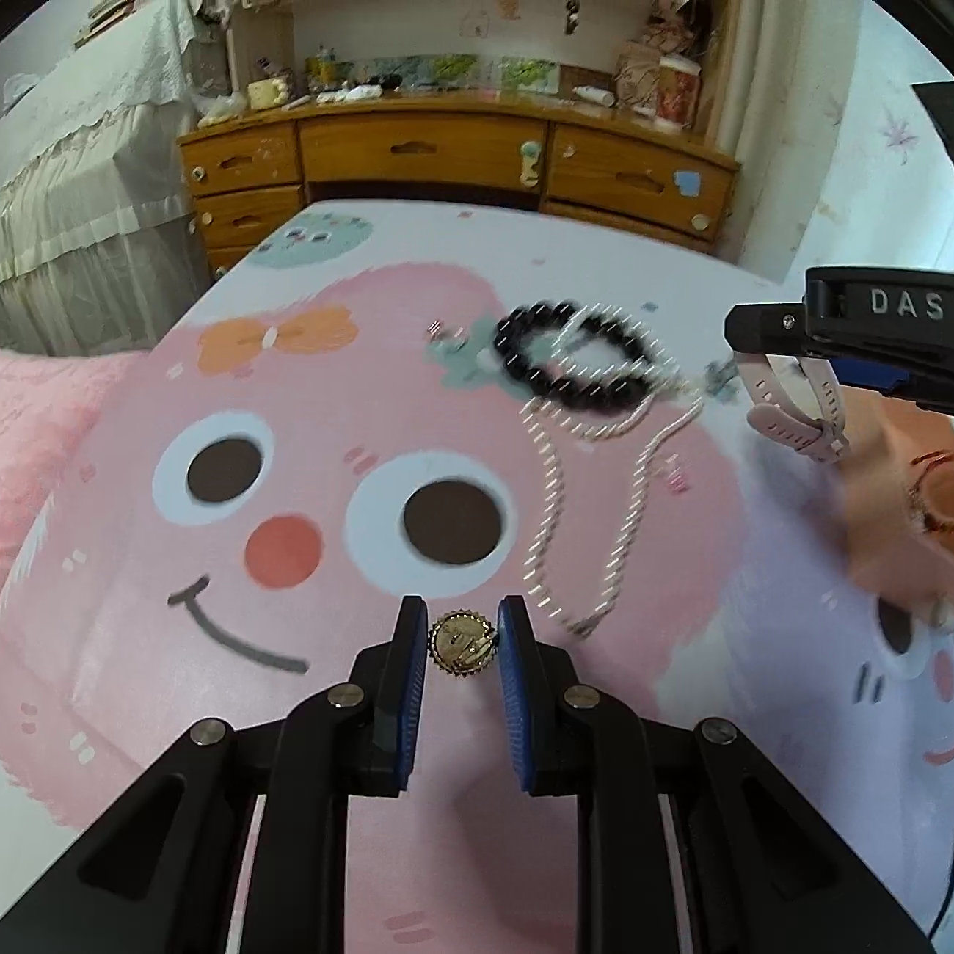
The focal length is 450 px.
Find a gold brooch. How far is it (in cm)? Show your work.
Location: (463, 644)
Edge pixels: (457, 676), (467, 609)
Apparent span = sqrt((467 - 457)^2 + (676 - 609)^2) = 68 px
Actual span: about 2.0 cm
Depth = focal length * actual span / apparent span = 450 * 2.0 / 68 = 13.2 cm
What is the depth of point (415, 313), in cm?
26.4
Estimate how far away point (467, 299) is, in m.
0.273
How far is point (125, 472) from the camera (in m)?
0.195
